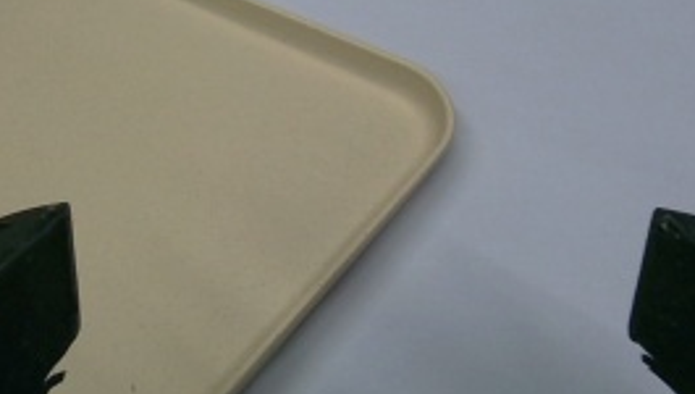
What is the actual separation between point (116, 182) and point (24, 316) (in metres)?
0.14

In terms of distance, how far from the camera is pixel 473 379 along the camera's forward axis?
6.53 inches

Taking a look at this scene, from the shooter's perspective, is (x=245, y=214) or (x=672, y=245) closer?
(x=672, y=245)

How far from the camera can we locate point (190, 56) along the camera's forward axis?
0.25 m

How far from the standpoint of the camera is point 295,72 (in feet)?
0.80

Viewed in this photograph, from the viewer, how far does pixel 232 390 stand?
5.97 inches

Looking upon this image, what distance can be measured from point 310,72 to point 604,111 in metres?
0.12

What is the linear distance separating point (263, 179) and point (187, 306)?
0.06 meters

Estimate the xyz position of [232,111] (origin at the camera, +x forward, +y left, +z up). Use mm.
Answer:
(229, 47, 35)

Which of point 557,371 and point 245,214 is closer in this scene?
point 557,371

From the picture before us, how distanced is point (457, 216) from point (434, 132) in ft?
0.11

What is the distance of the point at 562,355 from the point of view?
0.561ft

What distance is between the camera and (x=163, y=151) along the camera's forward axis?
0.21m

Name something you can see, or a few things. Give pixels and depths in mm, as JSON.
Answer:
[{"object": "tray", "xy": [132, 127], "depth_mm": 223}]

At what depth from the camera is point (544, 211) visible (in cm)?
20.5

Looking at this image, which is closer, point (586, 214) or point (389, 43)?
point (586, 214)

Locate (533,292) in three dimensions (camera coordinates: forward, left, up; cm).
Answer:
(18.4, -5.7, -3.0)

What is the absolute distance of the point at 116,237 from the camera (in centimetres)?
19.0
